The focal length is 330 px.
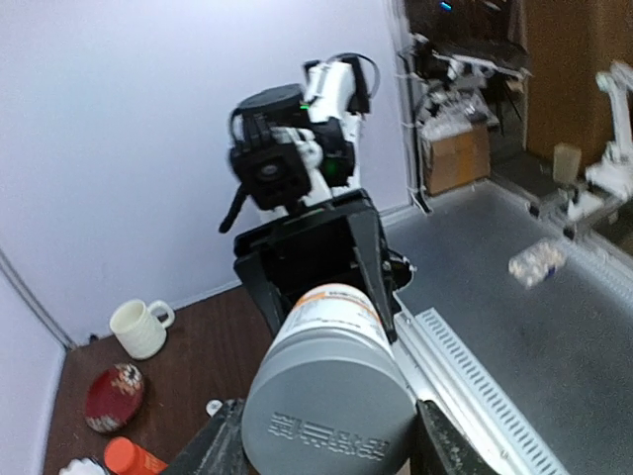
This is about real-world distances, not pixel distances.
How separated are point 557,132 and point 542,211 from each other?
7.578 feet

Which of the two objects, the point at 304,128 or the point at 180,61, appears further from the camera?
the point at 180,61

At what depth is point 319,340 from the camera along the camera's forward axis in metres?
0.094

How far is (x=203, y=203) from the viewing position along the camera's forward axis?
66.9 cm

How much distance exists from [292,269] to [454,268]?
48.2 centimetres

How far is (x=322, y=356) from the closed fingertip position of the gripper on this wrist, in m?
0.026

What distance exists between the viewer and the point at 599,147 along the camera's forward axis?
6.336 feet

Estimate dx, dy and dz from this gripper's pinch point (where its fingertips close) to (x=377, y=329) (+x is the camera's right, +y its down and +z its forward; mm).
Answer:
(18, -22, 29)

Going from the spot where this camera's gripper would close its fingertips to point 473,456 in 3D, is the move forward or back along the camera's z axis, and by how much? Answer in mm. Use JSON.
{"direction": "back", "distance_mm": 33}

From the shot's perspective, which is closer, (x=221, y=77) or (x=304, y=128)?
(x=304, y=128)

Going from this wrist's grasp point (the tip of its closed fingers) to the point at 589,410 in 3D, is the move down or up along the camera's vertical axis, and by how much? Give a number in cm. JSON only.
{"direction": "down", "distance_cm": 17.1}

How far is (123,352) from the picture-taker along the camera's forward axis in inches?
25.51

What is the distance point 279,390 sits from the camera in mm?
83

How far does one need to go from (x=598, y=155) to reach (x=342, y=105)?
272.0cm

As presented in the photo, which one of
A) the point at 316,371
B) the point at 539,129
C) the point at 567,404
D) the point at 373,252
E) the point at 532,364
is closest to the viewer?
the point at 316,371

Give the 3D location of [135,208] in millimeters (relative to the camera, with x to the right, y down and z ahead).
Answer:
(-401, -83, 621)

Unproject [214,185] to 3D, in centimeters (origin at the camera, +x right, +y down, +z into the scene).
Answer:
(-23.1, -12.9, 65.8)

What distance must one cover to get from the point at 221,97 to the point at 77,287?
56.0 cm

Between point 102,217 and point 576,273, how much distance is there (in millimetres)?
966

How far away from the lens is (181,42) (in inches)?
19.49

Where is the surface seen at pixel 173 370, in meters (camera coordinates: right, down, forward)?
(-0.299, 0.241, 0.580)

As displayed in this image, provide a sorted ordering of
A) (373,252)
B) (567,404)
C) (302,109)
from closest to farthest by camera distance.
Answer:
(373,252) → (302,109) → (567,404)

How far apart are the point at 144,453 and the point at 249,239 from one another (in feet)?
1.151

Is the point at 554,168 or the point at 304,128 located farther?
the point at 554,168

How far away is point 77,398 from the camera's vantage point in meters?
0.556

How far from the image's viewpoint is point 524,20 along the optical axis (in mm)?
1978

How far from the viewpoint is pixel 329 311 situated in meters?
0.119
